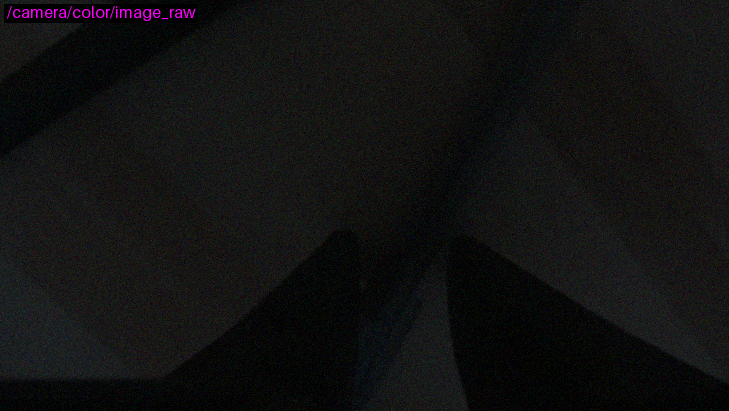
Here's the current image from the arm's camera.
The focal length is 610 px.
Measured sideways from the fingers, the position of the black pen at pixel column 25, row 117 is 0.059 metres left.
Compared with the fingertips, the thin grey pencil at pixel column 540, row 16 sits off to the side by 0.018 metres right.
